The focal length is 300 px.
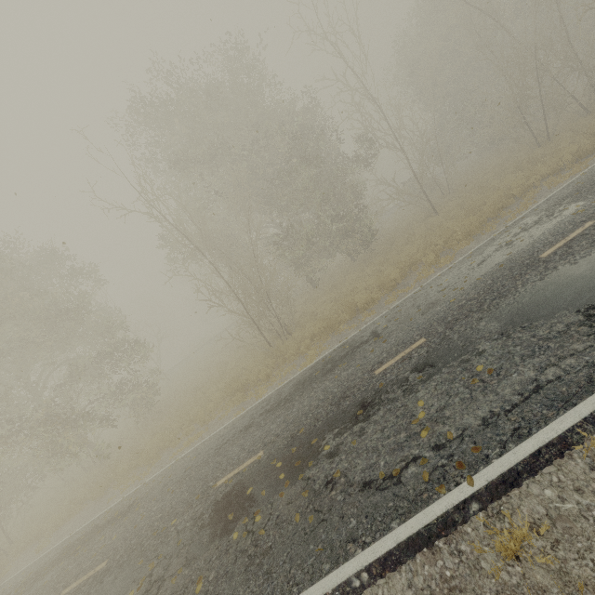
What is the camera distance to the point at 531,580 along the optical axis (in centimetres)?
294

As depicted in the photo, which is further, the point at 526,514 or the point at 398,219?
the point at 398,219

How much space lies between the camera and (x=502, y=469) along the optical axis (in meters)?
3.82

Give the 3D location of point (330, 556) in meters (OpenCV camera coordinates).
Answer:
(0.47, 3.68, 4.23)

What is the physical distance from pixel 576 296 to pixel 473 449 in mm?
3665

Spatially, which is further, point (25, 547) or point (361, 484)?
point (25, 547)

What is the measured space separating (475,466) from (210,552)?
5102mm

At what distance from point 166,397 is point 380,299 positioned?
740 inches

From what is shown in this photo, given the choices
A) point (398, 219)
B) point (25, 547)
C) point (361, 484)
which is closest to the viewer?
point (361, 484)

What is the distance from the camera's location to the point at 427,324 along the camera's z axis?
7969mm

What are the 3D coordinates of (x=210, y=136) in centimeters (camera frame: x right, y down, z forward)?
(-564, -1047, 1931)

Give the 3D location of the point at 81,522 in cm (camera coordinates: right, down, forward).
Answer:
(-900, 935, 1238)

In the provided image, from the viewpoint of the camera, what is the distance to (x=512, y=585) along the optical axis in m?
2.99

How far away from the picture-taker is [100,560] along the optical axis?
7984 millimetres

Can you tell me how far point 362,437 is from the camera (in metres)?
5.81

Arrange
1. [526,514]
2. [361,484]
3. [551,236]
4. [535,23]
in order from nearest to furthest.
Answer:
1. [526,514]
2. [361,484]
3. [551,236]
4. [535,23]

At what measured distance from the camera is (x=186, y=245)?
13797mm

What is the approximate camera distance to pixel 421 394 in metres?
5.80

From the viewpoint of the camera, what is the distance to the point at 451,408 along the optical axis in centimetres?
509
